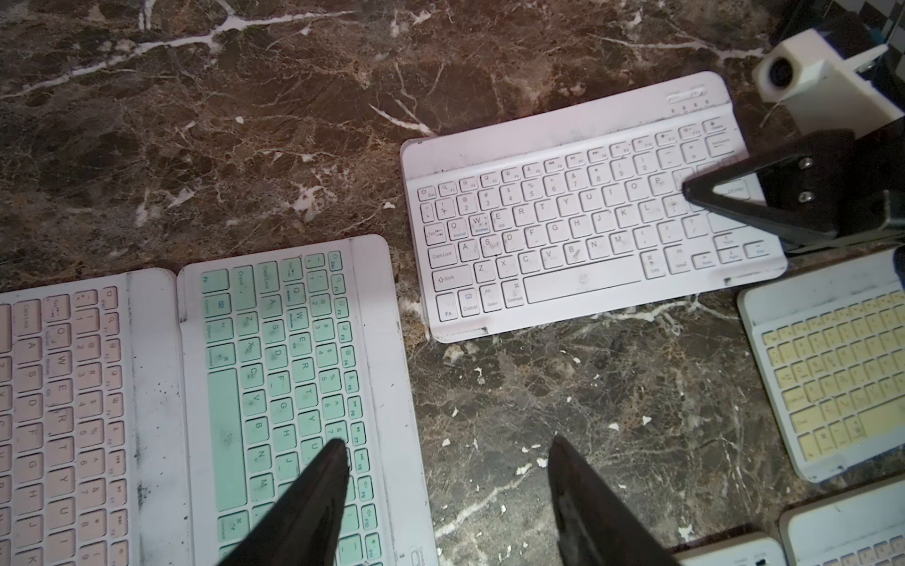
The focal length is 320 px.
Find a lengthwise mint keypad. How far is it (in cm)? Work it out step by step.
Pixel: (281, 354)
Edge pixels: (210, 418), (363, 406)
Size in pixels = sqrt((363 - 210)**2 + (418 - 406)**2) = 153 px
Physical size ~ 10.1 cm
Depth = focal length * physical size / size in pixels = 320 * 10.1 / 153 = 21.1 cm
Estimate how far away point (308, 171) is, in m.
0.26
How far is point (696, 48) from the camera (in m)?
0.33
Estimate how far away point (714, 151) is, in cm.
27.9
